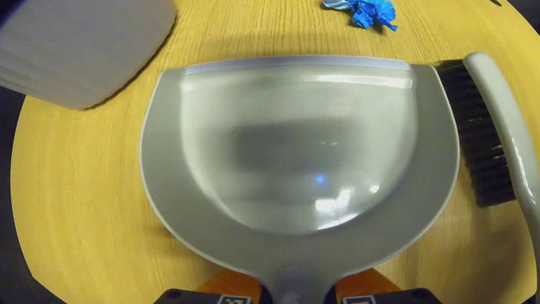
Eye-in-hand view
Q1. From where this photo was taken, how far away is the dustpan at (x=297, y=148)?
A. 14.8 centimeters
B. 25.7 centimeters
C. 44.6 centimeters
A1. A.

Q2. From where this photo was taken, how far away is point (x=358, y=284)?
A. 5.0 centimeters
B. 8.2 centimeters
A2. B.

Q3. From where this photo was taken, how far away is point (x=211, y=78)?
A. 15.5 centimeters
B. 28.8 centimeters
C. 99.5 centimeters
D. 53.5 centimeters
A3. A.

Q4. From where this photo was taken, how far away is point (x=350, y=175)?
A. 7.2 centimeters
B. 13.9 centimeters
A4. B.

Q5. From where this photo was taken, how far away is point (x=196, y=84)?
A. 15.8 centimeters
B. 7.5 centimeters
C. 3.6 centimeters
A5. A.

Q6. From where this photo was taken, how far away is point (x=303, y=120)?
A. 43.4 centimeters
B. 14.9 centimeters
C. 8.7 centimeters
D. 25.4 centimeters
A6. B.

